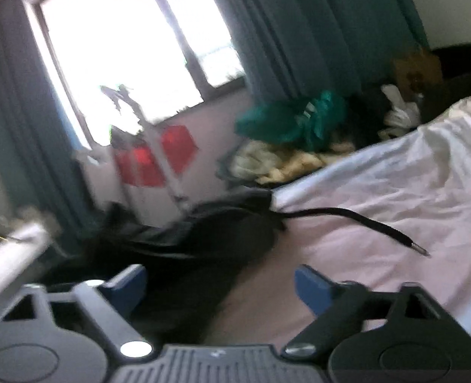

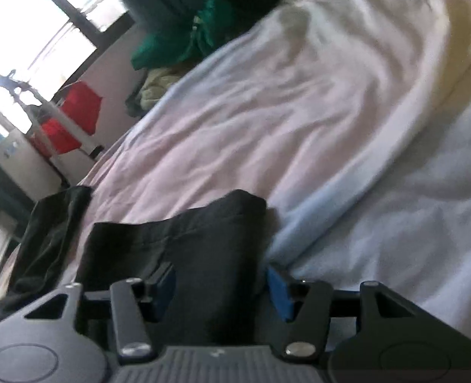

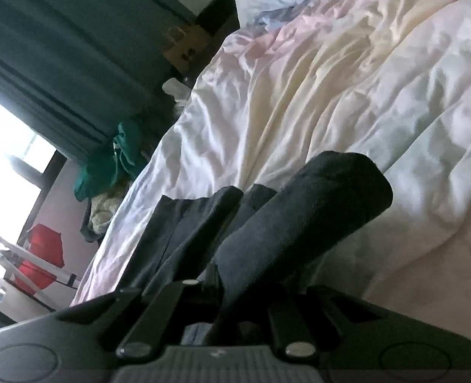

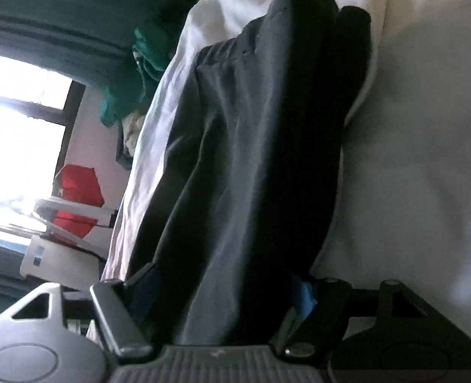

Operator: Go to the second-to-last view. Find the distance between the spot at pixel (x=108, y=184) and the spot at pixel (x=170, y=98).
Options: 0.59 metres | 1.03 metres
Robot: 0.59 metres
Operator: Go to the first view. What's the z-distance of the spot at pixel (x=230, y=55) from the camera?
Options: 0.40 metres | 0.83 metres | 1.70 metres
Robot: 1.70 metres
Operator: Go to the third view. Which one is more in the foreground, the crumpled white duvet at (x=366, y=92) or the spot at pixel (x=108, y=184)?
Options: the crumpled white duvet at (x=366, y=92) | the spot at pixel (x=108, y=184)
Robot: the crumpled white duvet at (x=366, y=92)
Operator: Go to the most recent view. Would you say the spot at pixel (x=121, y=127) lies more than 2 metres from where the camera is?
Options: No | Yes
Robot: No
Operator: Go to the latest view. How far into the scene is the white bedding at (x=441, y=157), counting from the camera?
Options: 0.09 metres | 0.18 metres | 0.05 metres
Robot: 0.09 metres
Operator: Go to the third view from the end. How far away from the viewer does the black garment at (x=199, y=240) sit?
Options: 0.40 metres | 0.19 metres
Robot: 0.19 metres
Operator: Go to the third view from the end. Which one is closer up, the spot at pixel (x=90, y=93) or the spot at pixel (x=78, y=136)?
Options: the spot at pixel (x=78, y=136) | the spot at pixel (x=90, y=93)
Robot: the spot at pixel (x=78, y=136)
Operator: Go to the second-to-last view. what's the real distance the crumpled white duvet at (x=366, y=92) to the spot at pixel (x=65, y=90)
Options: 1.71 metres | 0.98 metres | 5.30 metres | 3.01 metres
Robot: 1.71 metres
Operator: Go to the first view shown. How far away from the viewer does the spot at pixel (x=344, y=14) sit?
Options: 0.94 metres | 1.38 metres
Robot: 1.38 metres
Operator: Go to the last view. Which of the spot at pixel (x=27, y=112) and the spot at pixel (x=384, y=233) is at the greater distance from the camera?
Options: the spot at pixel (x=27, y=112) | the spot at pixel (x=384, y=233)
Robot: the spot at pixel (x=27, y=112)
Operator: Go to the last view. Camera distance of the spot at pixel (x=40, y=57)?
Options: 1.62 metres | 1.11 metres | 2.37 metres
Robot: 1.11 metres
